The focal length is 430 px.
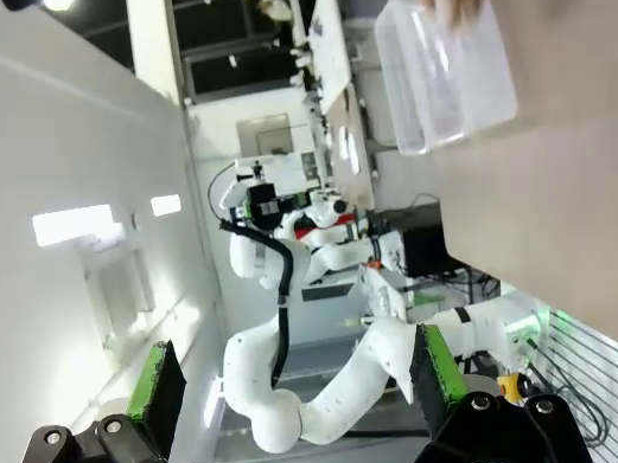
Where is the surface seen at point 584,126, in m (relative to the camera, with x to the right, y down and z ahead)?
(0.357, -0.137, 0.467)

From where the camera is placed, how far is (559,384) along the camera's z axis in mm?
800

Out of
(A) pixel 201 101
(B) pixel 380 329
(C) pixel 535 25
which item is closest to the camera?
(C) pixel 535 25

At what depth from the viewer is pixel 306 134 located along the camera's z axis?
5.294 metres

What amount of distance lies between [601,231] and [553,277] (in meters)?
0.157

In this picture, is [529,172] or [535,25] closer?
[535,25]

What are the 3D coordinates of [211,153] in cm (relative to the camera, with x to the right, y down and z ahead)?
(-123.6, -100.6, 535.9)

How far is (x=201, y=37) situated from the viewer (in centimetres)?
486.7

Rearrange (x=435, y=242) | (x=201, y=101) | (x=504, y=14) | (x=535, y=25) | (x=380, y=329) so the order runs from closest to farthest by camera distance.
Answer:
(x=535, y=25), (x=504, y=14), (x=380, y=329), (x=435, y=242), (x=201, y=101)

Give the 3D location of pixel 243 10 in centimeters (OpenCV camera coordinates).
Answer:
(-77.0, -274.0, 479.6)

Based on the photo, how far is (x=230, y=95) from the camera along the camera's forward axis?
5.170 metres

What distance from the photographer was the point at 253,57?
506.5 centimetres

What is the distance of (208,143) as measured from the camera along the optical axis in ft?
17.480

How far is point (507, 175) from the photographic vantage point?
71.1 cm

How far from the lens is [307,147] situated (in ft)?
17.553

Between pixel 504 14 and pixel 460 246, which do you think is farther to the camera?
pixel 460 246

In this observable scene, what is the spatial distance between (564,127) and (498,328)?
1.757ft

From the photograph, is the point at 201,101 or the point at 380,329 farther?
the point at 201,101

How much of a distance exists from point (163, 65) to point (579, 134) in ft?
16.289

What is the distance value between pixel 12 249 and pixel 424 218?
2137mm

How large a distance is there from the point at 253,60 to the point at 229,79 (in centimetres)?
38.2

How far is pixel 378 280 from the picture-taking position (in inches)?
97.38

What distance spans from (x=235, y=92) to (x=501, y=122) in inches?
193.04
